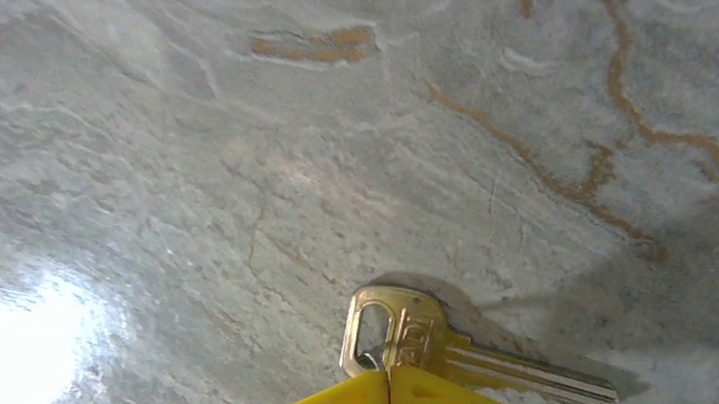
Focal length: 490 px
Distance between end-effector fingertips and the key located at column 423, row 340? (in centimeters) 1.2 cm.
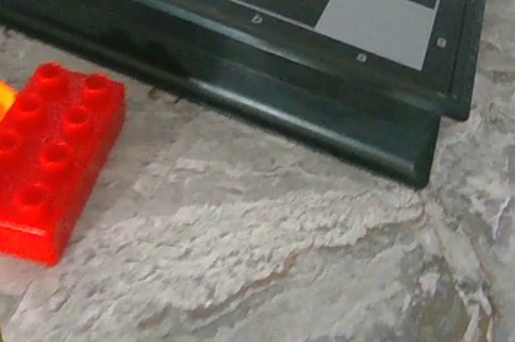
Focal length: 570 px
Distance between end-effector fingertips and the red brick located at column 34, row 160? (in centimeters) 10.7 cm.
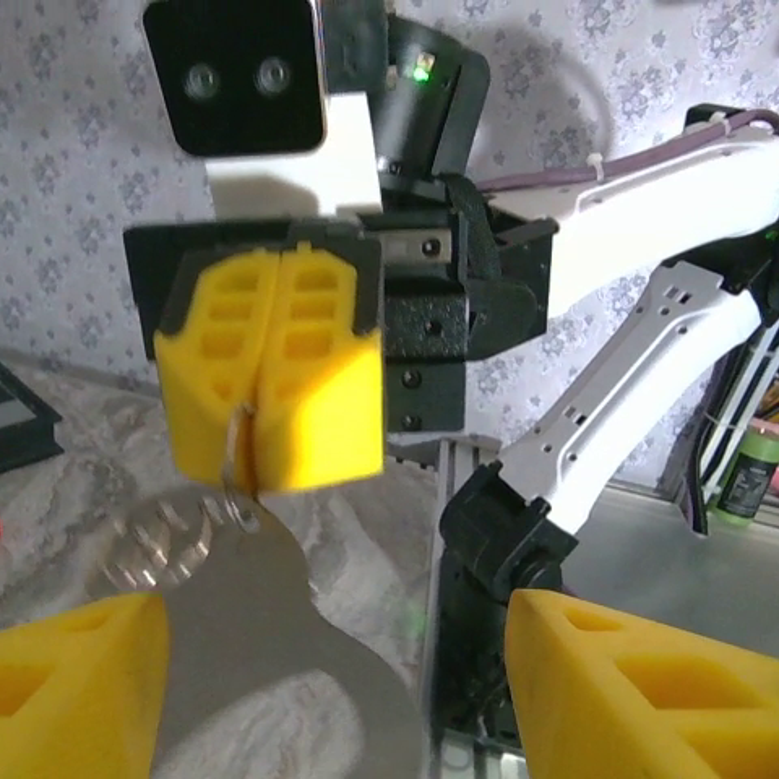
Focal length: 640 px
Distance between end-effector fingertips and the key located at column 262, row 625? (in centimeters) 43.4 cm.
